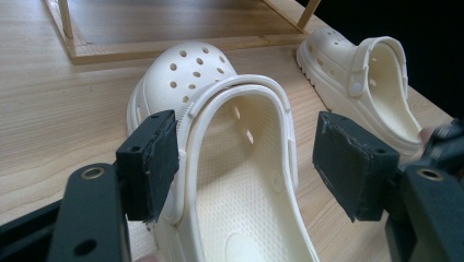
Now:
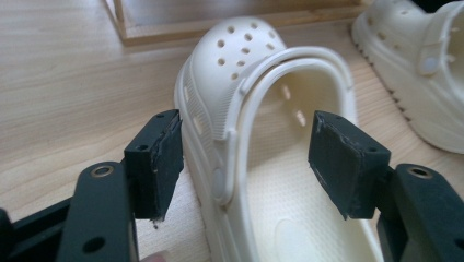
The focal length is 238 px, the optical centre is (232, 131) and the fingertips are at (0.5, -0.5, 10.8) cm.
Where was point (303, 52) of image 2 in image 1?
[247, 79]
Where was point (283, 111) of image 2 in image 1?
[234, 130]
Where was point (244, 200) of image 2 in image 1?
[194, 217]
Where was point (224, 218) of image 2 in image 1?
[176, 237]
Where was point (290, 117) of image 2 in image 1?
[240, 135]
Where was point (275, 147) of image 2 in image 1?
[226, 165]
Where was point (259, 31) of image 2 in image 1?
[210, 56]
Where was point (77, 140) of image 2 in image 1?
[14, 164]
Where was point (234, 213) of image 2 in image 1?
[185, 230]
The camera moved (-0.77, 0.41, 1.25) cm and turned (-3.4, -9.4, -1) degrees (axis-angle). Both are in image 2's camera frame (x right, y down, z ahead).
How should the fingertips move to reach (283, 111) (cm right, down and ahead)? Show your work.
In image 1: (234, 130)
Lens distortion: small
Corrected for the turn = (234, 130) rotated by (3.4, 9.4, 1) degrees = (274, 116)
Disparity in x = 274 - 283 = -9 px, too small to triangulate
Depth by eye ~ 24.3 cm
Right of the camera = (x - centre x) * depth / focal length = (283 - 232) * 24.3 / 238 = 5.2 cm
Down from the camera = (y - centre y) * depth / focal length = (111 - 131) * 24.3 / 238 = -2.0 cm
From the fingertips = (right, down, depth) - fingertips = (5.2, -2.0, 24.3) - (0.5, -0.5, 10.8) = (4.7, -1.5, 13.5) cm
Between the fingers? no
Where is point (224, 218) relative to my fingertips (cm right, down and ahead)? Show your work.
In image 1: (176, 237)
Lens distortion: small
Corrected for the turn = (176, 237) rotated by (3.4, 9.4, 1) degrees = (215, 218)
Disparity in x = 215 - 224 = -9 px, too small to triangulate
Depth by eye ~ 13.0 cm
Right of the camera = (x - centre x) * depth / focal length = (224 - 232) * 13.0 / 238 = -0.4 cm
Down from the camera = (y - centre y) * depth / focal length = (218 - 131) * 13.0 / 238 = 4.8 cm
From the fingertips = (right, down, depth) - fingertips = (-0.4, 4.8, 13.0) - (0.5, -0.5, 10.8) = (-0.9, 5.3, 2.2) cm
Between the fingers? no
